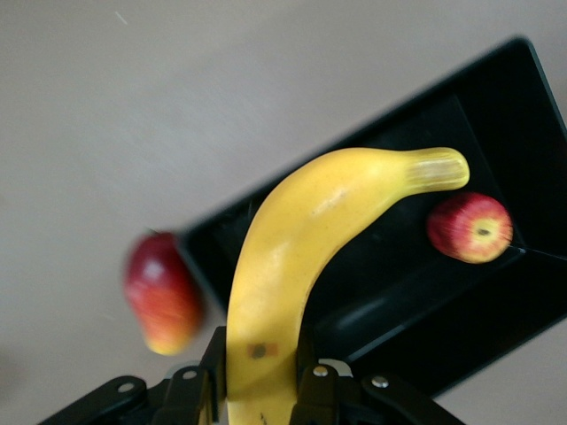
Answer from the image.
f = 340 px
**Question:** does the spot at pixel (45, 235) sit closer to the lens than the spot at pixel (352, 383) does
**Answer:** No

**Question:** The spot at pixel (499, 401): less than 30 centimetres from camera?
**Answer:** No

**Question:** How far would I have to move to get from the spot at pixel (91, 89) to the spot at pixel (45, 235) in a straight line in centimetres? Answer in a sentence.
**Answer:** The distance from the spot at pixel (91, 89) to the spot at pixel (45, 235) is 15.2 centimetres.

